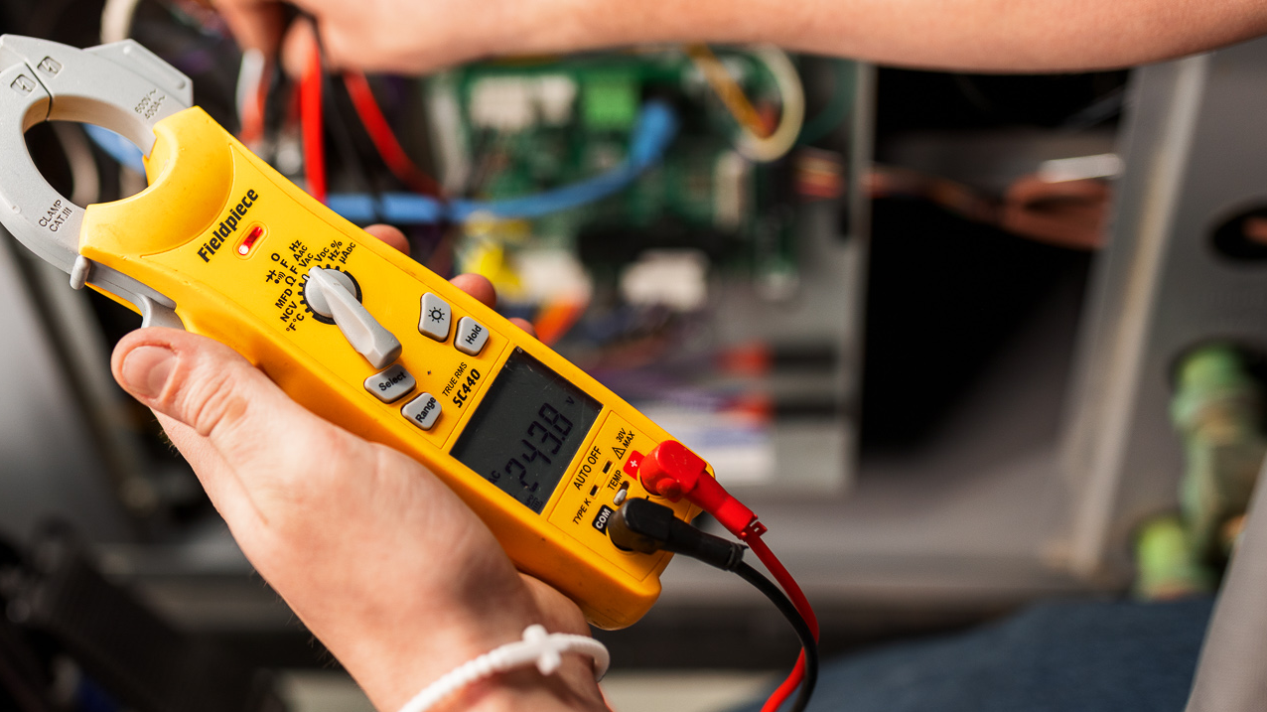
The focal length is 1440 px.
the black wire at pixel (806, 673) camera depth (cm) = 41
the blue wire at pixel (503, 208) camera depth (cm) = 67
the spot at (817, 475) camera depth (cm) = 73
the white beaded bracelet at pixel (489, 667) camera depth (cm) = 35
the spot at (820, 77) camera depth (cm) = 66
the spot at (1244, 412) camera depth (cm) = 59
